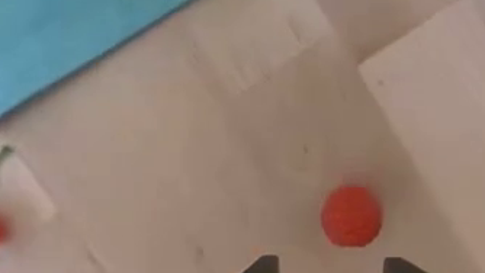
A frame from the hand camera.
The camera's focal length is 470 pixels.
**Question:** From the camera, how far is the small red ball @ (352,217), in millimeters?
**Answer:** 173

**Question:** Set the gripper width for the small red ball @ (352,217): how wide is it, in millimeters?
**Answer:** 22

